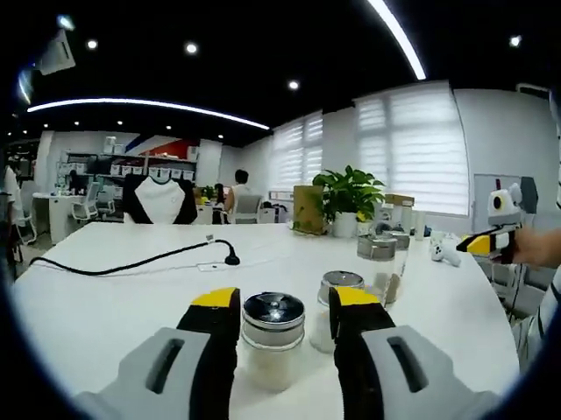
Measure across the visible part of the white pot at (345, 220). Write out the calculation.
True size ≈ 11.4 cm
Edge pixels: (333, 225), (356, 225)
Size in pixels = 356 − 333 = 23 px
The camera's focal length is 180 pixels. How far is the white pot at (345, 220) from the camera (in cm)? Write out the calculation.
Depth = focal length × true size / size in pixels = 180 × 11.4 / 23 = 89.2 cm
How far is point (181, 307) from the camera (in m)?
0.201
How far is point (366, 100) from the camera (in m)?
2.397
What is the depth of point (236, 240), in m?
0.670
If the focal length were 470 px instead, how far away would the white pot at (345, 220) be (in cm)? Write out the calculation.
Depth = focal length × true size / size in pixels = 470 × 11.4 / 23 = 233.0 cm
